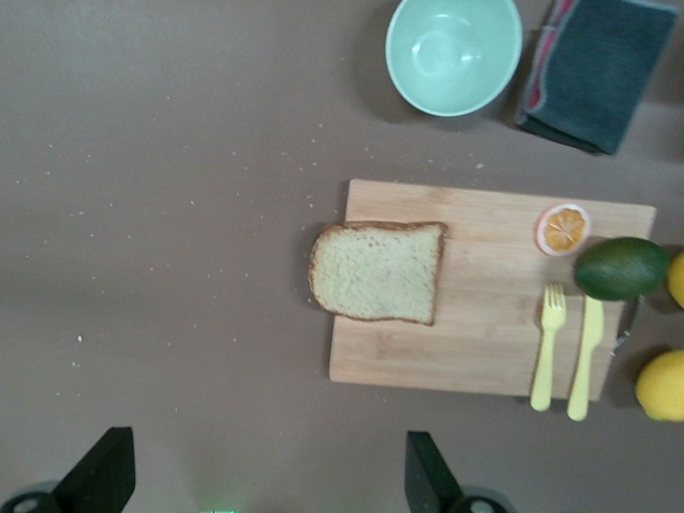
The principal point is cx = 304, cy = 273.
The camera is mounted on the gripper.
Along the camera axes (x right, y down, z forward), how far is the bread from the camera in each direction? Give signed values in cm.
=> (7.5, -0.3, 49.7)
